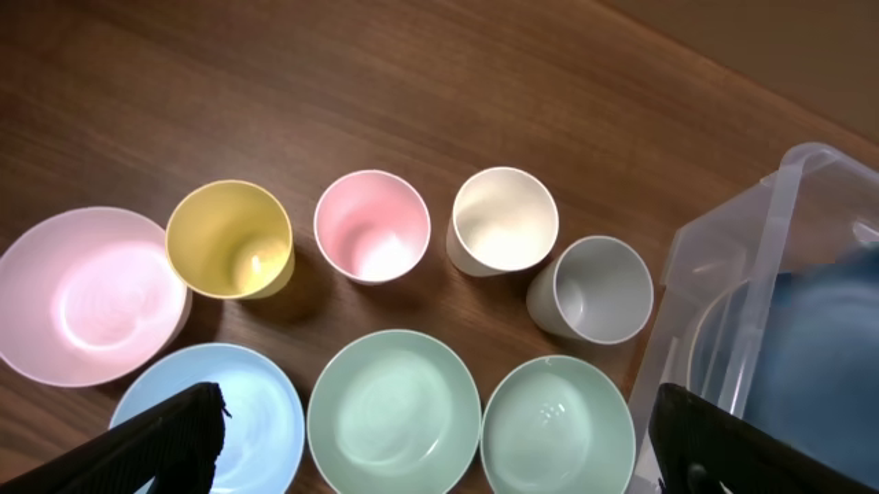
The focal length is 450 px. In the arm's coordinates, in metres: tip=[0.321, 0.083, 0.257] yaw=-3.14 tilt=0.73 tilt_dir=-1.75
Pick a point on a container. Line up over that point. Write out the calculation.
Container: at (769, 218)
Spot straight below the gripper: (385, 377)
Error right in the image ≈ 0.244 m
Error up in the image ≈ 0.105 m
Image right, in the arm's axes = (cos(yaw), sin(yaw)) = (cos(-3.14), sin(-3.14)) = (-1.000, -0.002)
Image up, in the arm's axes = (-sin(yaw), cos(yaw)) = (0.002, -1.000)
Move = error right × image right + error up × image up = 0.244 × (-1.000, -0.002) + 0.105 × (0.002, -1.000) = (-0.244, -0.105) m
Goal = tip + move = (0.321, 0.083) + (-0.244, -0.105) = (0.077, -0.022) m
Length of the move = √((-0.244)² + (-0.105)²) = 0.266 m
Lined up before the move (within 0.02 m)? 0.266 ≥ 0.02, so no
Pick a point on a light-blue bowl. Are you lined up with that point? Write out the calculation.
Light-blue bowl: at (247, 404)
Spot straight below the gripper: (385, 377)
Error right in the image ≈ -0.102 m
Error up in the image ≈ -0.020 m
Image right, in the arm's axes = (cos(yaw), sin(yaw)) = (cos(-3.14), sin(-3.14)) = (-1.000, -0.002)
Image up, in the arm's axes = (-sin(yaw), cos(yaw)) = (0.002, -1.000)
Move = error right × image right + error up × image up = -0.102 × (-1.000, -0.002) + (-0.020) × (0.002, -1.000) = (0.102, 0.020) m
Goal = tip + move = (0.321, 0.083) + (0.102, 0.020) = (0.423, 0.103) m
Length of the move = √(0.102² + 0.020²) = 0.104 m
Lined up (within 0.02 m)? 0.104 ≥ 0.02, so no
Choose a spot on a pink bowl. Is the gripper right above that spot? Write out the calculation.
Pink bowl: at (89, 297)
Spot straight below the gripper: (385, 377)
Error right in the image ≈ -0.225 m
Error up in the image ≈ 0.056 m
Image right, in the arm's axes = (cos(yaw), sin(yaw)) = (cos(-3.14), sin(-3.14)) = (-1.000, -0.002)
Image up, in the arm's axes = (-sin(yaw), cos(yaw)) = (0.002, -1.000)
Move = error right × image right + error up × image up = -0.225 × (-1.000, -0.002) + 0.056 × (0.002, -1.000) = (0.225, -0.056) m
Goal = tip + move = (0.321, 0.083) + (0.225, -0.056) = (0.546, 0.027) m
Length of the move = √(0.225² + (-0.056)²) = 0.232 m
Lined up (within 0.02 m)? 0.232 ≥ 0.02, so no
